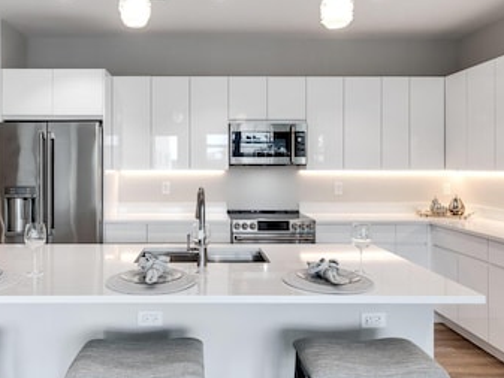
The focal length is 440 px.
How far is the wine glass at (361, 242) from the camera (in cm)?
185.8
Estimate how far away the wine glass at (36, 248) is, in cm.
192.0
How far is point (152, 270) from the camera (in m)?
1.73
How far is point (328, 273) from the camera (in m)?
1.75
